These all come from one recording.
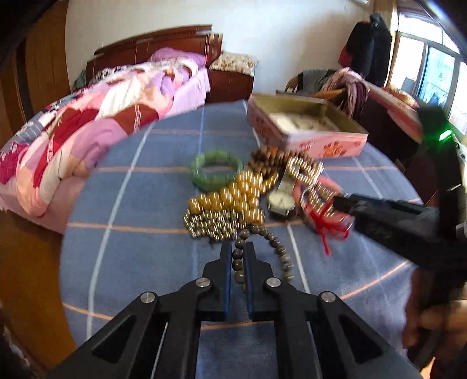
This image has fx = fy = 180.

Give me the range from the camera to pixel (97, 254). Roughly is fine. The camera is 13 cm from pixel (97, 254).
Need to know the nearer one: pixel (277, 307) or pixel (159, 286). Going with pixel (277, 307).
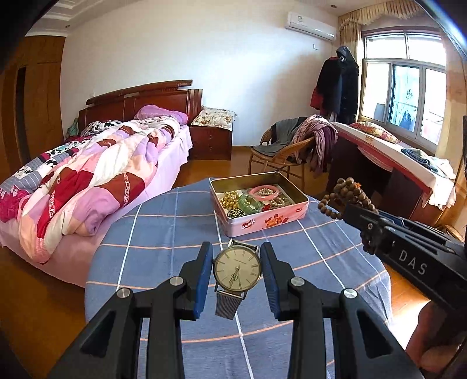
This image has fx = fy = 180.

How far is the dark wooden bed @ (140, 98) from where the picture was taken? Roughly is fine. I'd estimate 190 cm.
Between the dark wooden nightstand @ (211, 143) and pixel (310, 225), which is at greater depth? The more distant is the dark wooden nightstand @ (211, 143).
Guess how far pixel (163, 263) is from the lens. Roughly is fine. The depth is 28 cm.
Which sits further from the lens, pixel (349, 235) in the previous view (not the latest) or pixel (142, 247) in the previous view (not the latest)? It's pixel (349, 235) in the previous view (not the latest).
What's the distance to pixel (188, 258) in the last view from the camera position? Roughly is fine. Around 30 cm.
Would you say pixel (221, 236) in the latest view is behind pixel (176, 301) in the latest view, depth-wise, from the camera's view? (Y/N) Y
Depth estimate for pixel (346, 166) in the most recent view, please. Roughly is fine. That's 140 cm.
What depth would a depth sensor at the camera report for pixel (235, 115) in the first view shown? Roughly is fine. That's 33 cm.
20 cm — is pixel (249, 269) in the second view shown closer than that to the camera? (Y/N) Y
